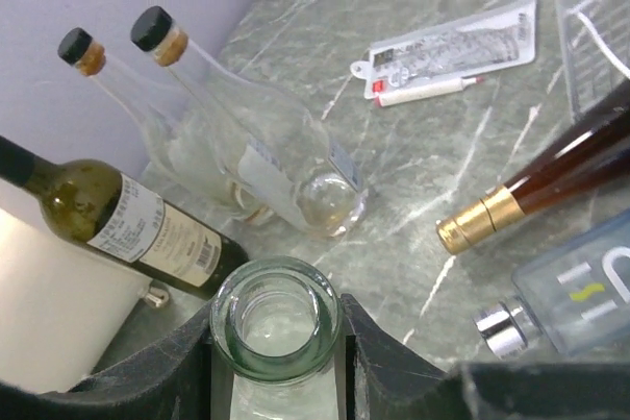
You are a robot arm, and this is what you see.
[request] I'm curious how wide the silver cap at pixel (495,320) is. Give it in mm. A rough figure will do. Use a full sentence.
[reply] The real-world width of the silver cap at pixel (495,320) is close to 23 millimeters.
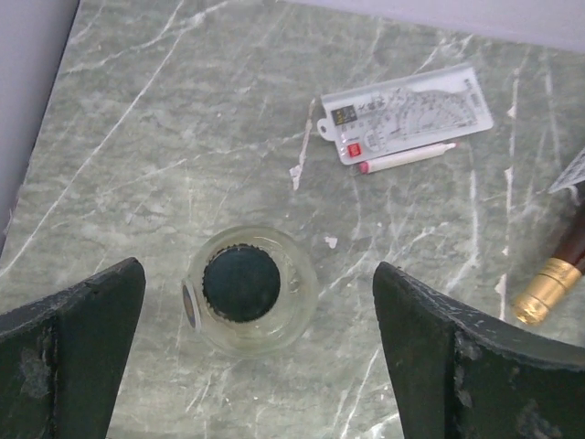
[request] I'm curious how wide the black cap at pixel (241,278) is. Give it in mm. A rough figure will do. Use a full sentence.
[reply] The real-world width of the black cap at pixel (241,278) is close to 27 millimeters.
